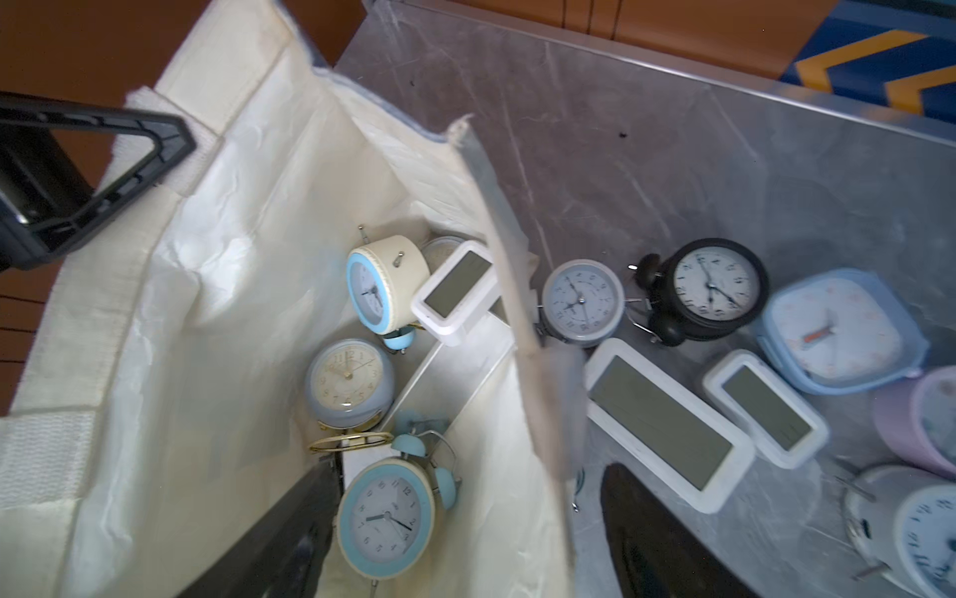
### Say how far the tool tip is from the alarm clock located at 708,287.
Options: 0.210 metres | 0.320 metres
0.320 metres

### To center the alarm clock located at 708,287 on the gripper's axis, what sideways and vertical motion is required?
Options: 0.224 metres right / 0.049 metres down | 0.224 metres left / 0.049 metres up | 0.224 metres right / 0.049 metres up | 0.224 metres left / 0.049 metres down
0.224 metres right / 0.049 metres down

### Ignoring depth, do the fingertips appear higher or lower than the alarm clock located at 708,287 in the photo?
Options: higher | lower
lower

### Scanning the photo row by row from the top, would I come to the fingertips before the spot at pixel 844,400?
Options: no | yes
no

